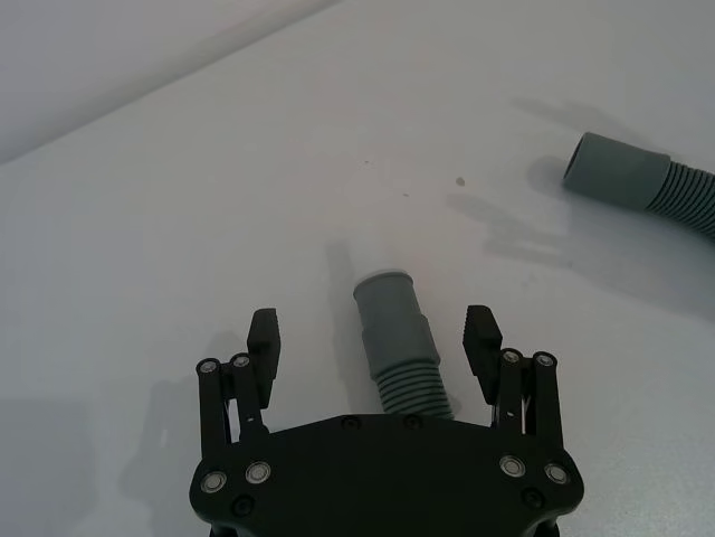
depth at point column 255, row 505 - 0.09 m
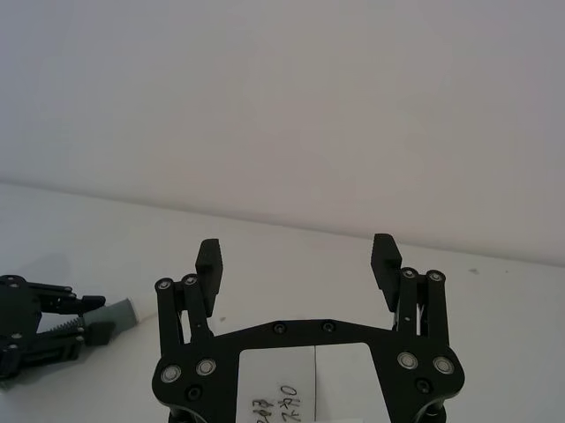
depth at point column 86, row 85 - 0.43 m
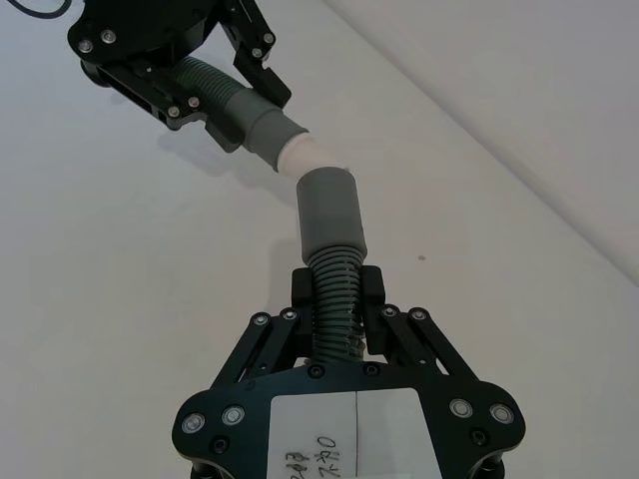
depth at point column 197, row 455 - 0.09 m
